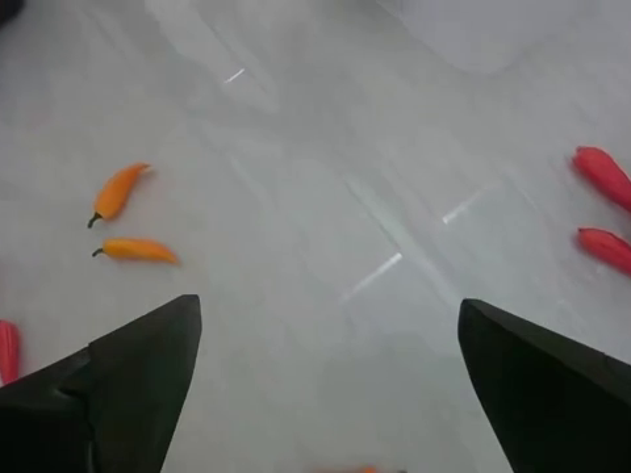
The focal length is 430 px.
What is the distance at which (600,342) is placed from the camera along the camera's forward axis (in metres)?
0.245

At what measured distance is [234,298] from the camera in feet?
0.950

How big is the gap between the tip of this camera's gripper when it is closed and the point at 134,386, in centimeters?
5.4

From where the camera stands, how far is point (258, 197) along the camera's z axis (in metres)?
0.306

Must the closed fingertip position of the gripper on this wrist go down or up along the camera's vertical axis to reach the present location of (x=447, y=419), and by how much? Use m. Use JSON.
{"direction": "down", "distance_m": 0.086}

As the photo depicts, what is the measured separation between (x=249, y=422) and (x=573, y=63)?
1.037ft

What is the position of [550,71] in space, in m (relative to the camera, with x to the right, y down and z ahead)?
(0.156, -0.110, 0.291)

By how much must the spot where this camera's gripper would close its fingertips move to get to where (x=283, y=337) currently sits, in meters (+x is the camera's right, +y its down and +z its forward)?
(-0.027, 0.046, 0.167)

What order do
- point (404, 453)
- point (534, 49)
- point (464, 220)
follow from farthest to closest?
point (534, 49) > point (464, 220) > point (404, 453)

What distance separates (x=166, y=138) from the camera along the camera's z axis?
335 mm

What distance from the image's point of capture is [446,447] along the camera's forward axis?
244 millimetres

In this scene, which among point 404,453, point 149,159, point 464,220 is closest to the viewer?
point 404,453

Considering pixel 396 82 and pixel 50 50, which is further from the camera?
pixel 50 50

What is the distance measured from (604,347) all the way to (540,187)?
9.9 centimetres

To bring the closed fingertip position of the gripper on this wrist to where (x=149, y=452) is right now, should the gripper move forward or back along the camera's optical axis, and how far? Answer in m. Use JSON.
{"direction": "back", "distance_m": 0.034}

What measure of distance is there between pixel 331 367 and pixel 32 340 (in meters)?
0.229

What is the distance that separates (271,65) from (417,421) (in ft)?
0.896

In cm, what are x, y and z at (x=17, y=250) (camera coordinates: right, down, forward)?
(-24.3, 1.1, 33.4)

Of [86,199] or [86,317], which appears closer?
[86,317]

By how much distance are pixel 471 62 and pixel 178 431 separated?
0.320 meters

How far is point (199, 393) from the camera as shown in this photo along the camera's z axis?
277 mm

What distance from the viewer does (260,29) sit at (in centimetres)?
34.5

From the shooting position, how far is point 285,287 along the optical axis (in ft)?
0.936

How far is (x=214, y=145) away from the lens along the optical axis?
32.5cm

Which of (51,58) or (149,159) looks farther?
(51,58)

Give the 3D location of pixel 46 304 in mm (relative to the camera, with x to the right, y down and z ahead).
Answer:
(-207, 52, 316)

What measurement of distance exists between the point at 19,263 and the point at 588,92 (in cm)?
43.4
